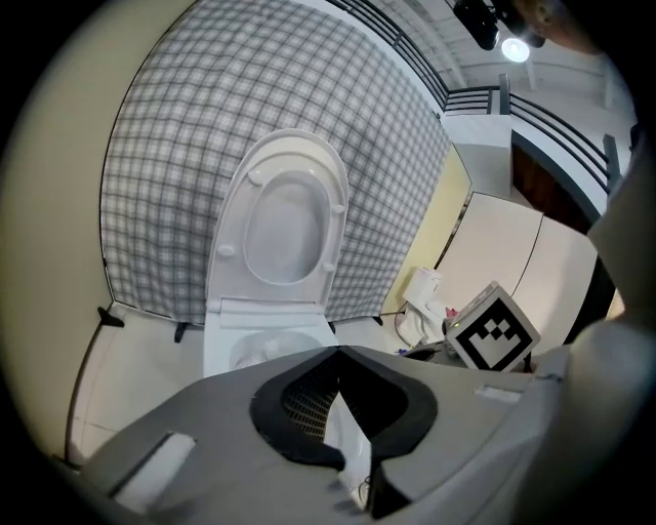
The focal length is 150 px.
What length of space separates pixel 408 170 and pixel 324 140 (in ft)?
2.300

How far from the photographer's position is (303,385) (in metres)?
0.068

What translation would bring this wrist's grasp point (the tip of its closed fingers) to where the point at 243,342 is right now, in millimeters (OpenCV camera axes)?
(-232, 150, 232)

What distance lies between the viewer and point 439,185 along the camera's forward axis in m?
1.037

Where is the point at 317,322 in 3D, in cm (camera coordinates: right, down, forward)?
(-4.4, 19.1, 48.5)

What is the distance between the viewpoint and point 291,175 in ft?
1.252

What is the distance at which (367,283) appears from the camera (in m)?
1.108

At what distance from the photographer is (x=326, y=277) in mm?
514

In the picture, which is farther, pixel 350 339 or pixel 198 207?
pixel 350 339

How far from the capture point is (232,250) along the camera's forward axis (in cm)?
33.1

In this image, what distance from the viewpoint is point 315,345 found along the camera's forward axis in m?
0.428

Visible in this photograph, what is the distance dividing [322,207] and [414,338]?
1391mm

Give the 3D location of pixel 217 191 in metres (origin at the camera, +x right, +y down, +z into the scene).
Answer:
(-0.420, -0.270, 0.472)

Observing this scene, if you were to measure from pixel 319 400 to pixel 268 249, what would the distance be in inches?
16.47

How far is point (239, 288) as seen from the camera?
0.380 meters

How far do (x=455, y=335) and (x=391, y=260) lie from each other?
108.9 centimetres

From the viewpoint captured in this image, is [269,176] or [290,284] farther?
[290,284]

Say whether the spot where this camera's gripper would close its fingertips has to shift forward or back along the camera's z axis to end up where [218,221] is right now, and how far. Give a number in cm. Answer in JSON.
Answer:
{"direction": "forward", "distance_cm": 20.2}

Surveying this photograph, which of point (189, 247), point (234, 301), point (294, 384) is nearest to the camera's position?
point (294, 384)

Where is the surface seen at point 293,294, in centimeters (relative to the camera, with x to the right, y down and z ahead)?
(-11.6, 9.7, 47.2)

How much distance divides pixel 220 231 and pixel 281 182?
213 mm

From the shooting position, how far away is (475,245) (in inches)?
53.05

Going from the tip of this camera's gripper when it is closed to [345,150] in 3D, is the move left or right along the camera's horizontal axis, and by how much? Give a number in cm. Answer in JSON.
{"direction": "right", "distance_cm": 6.0}

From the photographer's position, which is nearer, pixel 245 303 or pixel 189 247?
pixel 245 303

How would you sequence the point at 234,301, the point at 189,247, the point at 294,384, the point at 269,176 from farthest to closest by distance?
the point at 189,247
the point at 234,301
the point at 269,176
the point at 294,384

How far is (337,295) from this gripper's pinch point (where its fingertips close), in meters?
0.911

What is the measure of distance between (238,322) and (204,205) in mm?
457
